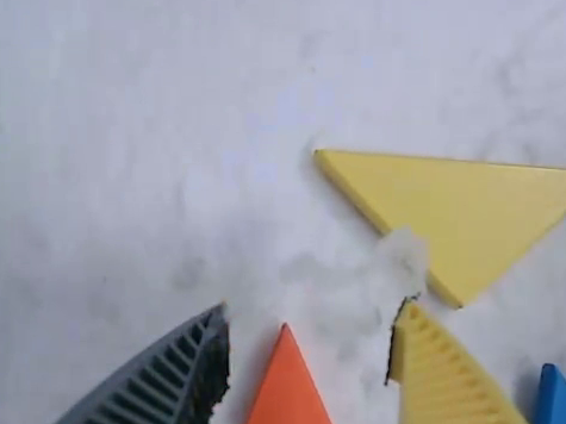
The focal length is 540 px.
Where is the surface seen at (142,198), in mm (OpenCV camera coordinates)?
(-43, -4, 163)

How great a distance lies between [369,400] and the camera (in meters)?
0.159

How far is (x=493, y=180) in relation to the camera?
0.537ft

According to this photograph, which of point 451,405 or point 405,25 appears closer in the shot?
point 451,405

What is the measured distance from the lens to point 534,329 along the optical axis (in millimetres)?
167

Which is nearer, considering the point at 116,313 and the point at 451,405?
the point at 451,405

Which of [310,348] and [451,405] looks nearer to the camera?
[451,405]

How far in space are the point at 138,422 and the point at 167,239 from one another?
0.079 metres

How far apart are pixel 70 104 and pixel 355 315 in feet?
0.359

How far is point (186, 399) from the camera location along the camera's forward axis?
96 millimetres

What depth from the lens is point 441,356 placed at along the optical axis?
0.110 m

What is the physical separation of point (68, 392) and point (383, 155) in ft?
0.376

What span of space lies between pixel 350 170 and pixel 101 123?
0.257ft

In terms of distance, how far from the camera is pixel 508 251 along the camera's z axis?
160mm

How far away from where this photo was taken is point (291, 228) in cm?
16.5

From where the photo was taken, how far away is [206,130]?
6.64 inches

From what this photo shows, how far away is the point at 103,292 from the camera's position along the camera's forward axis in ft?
0.518

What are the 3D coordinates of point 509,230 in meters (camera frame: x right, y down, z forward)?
(0.065, 0.005, 0.161)

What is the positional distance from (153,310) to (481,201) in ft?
0.332

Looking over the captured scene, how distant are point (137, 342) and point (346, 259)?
2.62 inches

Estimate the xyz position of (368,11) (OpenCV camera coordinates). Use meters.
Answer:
(0.028, -0.065, 0.180)
